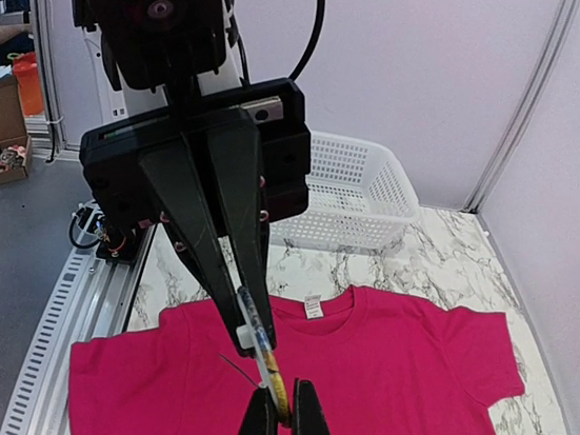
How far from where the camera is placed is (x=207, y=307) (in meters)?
0.487

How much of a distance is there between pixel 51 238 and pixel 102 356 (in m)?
0.250

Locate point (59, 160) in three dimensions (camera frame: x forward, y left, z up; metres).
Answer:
(0.675, 0.501, 0.126)

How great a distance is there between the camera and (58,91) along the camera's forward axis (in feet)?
2.053

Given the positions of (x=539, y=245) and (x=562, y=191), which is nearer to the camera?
(x=562, y=191)

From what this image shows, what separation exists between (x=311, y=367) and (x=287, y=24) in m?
0.564

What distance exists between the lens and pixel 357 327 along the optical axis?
1.695ft

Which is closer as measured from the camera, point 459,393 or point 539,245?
point 459,393

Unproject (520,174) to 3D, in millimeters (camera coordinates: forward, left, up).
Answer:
(710, -526, 98)

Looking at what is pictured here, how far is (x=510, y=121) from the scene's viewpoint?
0.728m

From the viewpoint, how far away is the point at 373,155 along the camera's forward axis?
75.8 cm

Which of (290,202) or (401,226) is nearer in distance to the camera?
(290,202)

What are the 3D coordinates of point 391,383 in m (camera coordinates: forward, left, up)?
(0.458, -0.143, -0.230)

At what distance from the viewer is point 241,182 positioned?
0.412 feet

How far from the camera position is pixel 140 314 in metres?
0.465

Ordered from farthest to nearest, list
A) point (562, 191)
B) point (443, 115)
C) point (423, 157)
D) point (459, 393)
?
point (423, 157) → point (443, 115) → point (562, 191) → point (459, 393)

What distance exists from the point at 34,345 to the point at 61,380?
70 millimetres

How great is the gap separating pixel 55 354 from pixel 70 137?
517mm

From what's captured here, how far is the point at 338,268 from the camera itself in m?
0.608

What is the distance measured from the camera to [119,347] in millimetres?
419

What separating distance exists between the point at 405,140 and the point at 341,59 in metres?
0.239

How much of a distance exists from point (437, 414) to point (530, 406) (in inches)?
7.65

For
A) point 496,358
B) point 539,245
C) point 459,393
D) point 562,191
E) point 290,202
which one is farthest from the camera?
point 539,245
